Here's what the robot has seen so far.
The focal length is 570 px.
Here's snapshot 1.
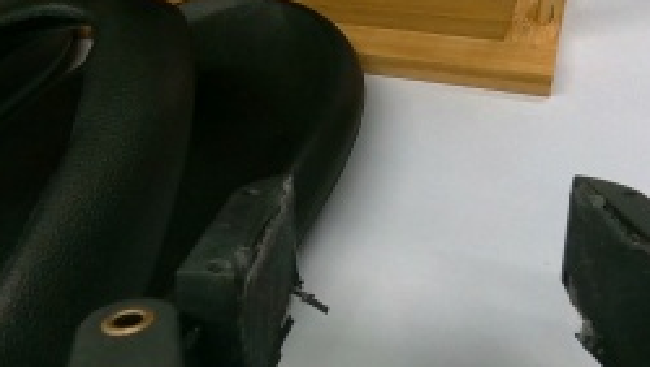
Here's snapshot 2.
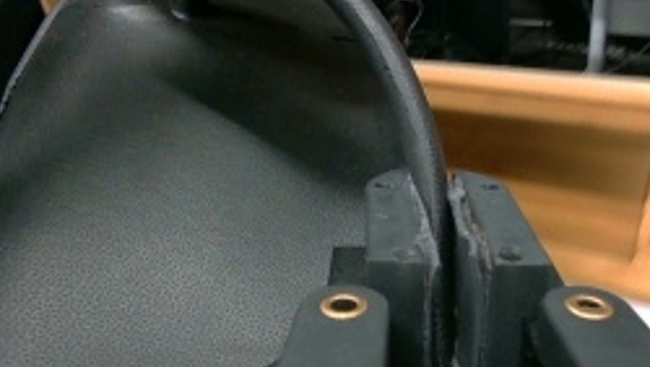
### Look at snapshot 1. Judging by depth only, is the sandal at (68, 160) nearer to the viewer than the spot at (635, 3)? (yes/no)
Yes

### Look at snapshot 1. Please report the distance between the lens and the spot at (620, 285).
The depth is 7.8 centimetres.

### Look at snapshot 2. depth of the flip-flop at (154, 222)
Around 16.6 centimetres.

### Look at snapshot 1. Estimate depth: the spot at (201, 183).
I'd say 17.0 centimetres.

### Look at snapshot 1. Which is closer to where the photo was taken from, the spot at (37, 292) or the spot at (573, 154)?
I'd say the spot at (37, 292).

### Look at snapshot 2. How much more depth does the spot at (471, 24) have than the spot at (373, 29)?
174.3 centimetres more distance.

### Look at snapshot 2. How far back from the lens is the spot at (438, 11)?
Maybe 202.5 centimetres.

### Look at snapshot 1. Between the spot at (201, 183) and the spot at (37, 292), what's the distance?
~6.9 centimetres

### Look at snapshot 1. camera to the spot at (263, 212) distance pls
8.6 centimetres.

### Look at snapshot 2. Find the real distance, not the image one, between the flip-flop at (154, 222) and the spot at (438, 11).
Straight line: 201.9 centimetres.

